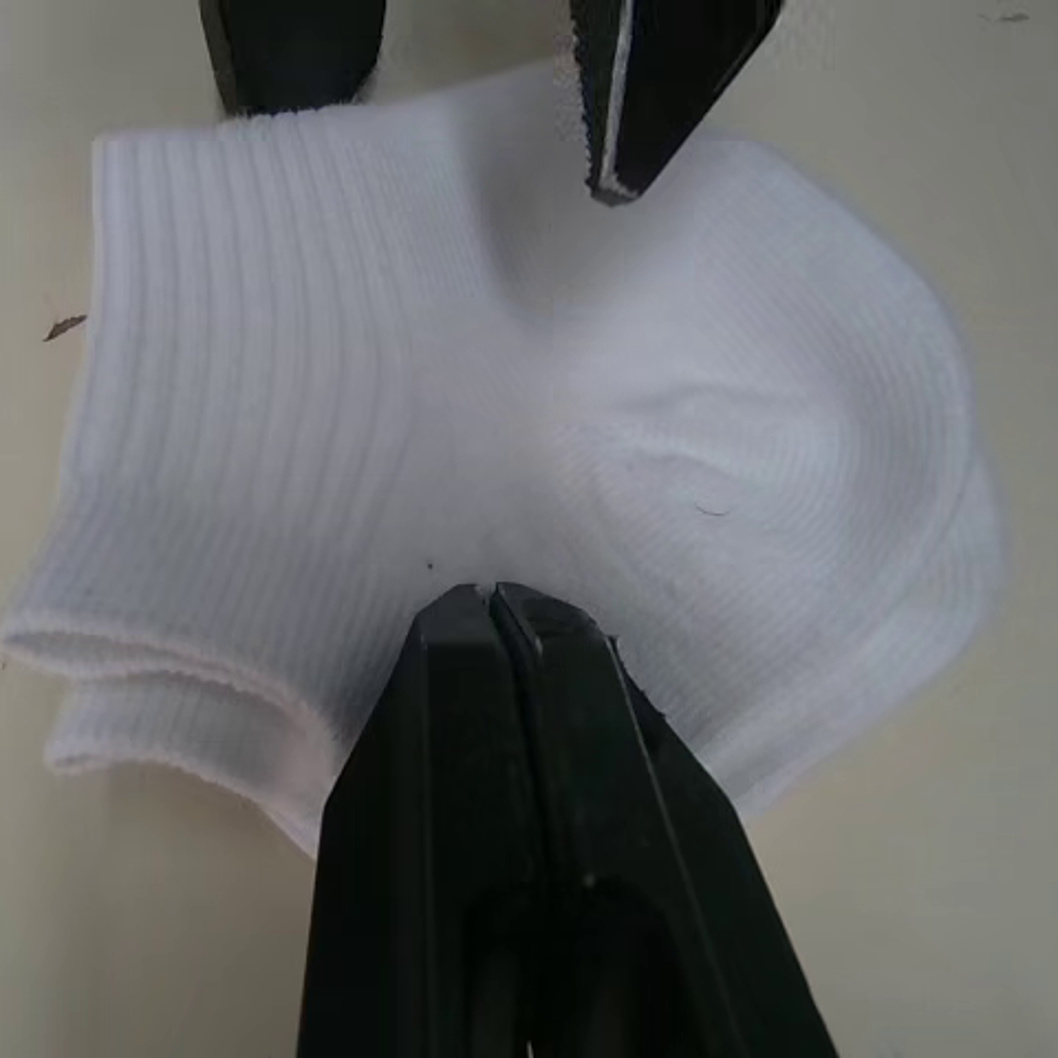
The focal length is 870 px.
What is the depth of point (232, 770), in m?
0.088
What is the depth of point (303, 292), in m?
0.106
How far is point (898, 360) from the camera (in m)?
0.105
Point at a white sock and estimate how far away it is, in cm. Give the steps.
Location: (395, 373)
Opposite edges: (62, 492), (968, 405)
Span in the image = sqrt((968 - 62)^2 + (492 - 405)^2) = 910 px
Real span ≈ 10.6 cm
Depth = focal length * real span / span in the image = 870 * 10.6 / 910 = 10.1 cm
